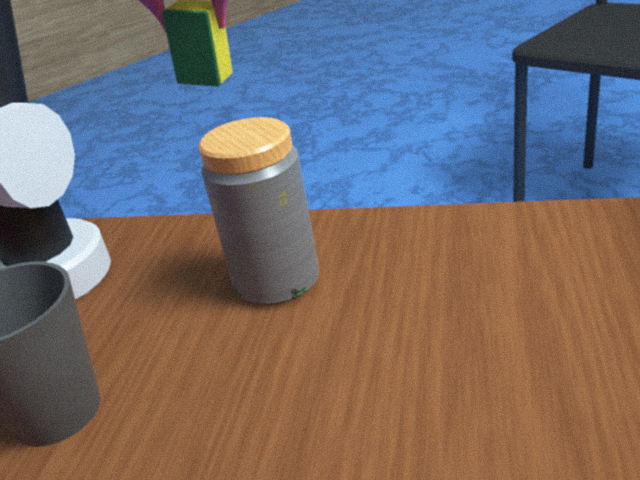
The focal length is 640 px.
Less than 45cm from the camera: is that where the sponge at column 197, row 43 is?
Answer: no
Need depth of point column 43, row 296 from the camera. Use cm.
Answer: 40.8cm
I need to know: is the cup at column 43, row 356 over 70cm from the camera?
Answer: no
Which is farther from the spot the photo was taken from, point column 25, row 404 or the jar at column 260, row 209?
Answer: the jar at column 260, row 209
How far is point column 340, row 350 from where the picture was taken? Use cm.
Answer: 42.5cm
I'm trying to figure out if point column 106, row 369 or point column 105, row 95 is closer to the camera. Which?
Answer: point column 106, row 369
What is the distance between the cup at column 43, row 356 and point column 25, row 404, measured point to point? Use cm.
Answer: 3.4cm
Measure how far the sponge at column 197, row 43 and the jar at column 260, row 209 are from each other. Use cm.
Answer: 36.6cm
